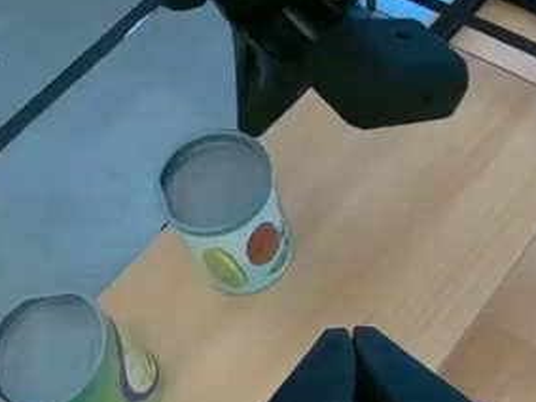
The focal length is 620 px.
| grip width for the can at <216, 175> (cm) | 5.7 |
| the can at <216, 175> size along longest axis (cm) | 9.5 |
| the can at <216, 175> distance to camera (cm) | 33.2 |
